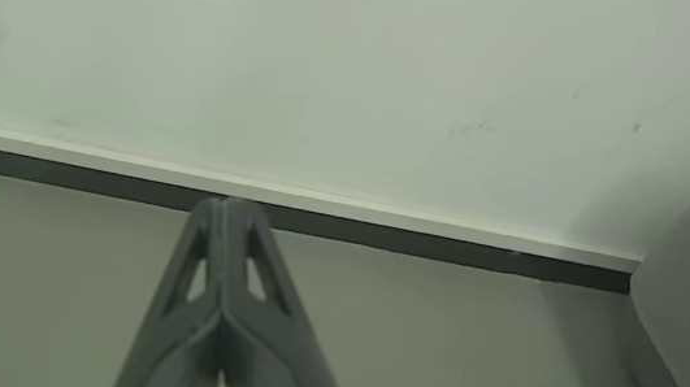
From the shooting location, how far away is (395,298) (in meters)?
0.825

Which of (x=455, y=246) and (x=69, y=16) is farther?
(x=455, y=246)

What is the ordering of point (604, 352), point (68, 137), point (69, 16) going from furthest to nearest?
point (604, 352) > point (68, 137) > point (69, 16)

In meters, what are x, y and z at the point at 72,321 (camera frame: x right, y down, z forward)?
(-0.286, 0.137, 0.626)

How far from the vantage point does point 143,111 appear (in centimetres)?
72.2

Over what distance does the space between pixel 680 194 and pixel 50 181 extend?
804 millimetres

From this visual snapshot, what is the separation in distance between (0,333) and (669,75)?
784 mm

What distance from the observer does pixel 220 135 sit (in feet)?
2.475

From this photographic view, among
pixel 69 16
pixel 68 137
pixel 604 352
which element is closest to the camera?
pixel 69 16

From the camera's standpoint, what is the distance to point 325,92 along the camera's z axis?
74.0 centimetres

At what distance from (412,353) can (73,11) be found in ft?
1.804

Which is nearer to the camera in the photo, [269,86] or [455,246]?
[269,86]

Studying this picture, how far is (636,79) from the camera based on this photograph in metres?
0.778

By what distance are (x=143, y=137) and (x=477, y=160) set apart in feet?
1.350

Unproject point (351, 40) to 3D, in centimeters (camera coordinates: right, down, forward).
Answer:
(0.7, -16.7, 70.6)

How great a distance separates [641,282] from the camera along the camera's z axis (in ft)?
2.588

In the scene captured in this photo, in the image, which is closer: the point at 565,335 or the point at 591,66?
the point at 591,66

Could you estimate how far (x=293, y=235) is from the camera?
837mm

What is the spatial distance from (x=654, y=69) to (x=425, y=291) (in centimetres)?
36.6

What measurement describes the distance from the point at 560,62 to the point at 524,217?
21.7 cm

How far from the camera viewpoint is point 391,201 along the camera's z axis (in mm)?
842

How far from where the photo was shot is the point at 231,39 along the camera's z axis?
687mm

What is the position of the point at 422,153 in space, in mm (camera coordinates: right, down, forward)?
(93, -48, 804)
